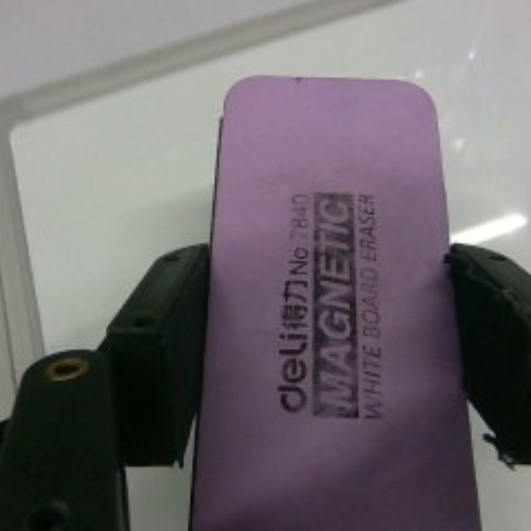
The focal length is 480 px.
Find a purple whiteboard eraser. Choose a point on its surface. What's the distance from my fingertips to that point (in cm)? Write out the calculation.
Where the fingertips would meet: at (324, 297), depth ≈ 11.4 cm
Purple whiteboard eraser: at (332, 452), depth ≈ 7.8 cm
Forward = object depth − fingertip depth = 7.8 − 11.4 = -3.6 cm
Right of the fingertips ≈ -0.2 cm
Down from the fingertips ≈ 2.3 cm
Straight-line distance = √(forward² + right² + down²) = √((-3.6)² + (-0.2)² + 2.3²) = 4.3 cm
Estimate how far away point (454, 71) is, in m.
0.207
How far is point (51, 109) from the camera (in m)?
0.212
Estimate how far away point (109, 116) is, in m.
0.208
